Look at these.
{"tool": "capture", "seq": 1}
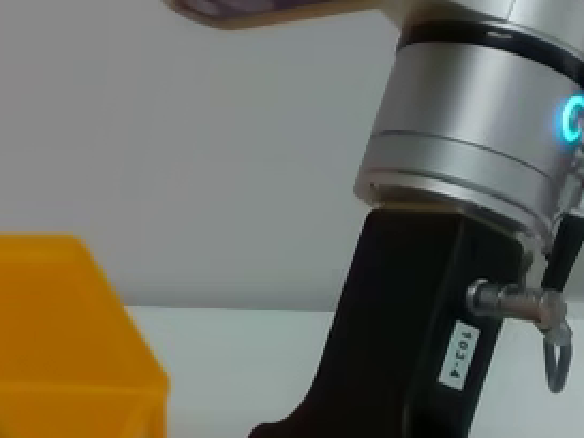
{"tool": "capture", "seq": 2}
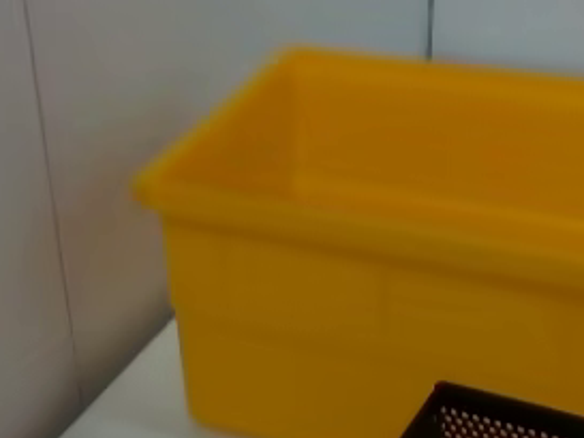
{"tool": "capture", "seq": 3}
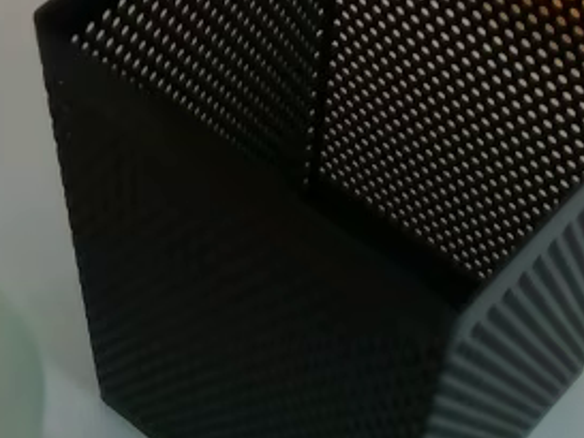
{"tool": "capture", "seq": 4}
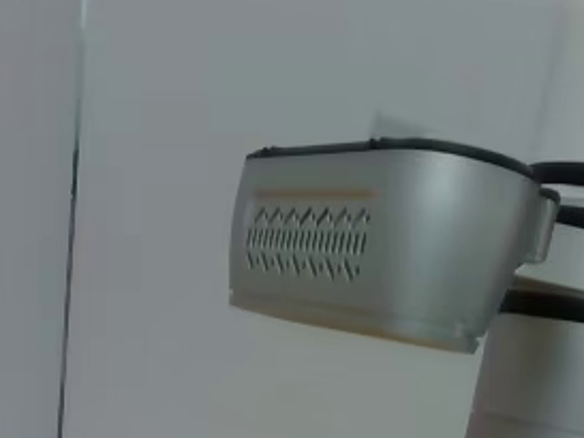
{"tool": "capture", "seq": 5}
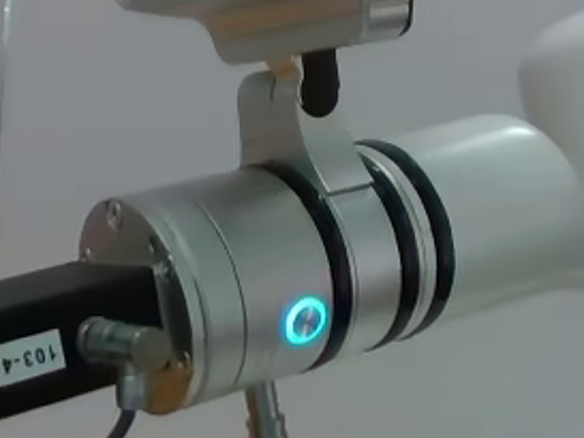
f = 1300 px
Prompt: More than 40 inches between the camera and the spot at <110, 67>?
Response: No.

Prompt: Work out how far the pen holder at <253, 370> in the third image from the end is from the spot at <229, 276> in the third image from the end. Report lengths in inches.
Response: 0.9

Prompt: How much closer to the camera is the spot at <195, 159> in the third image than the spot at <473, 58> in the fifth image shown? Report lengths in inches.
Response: 21.9

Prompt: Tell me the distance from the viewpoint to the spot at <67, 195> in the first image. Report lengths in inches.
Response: 31.6

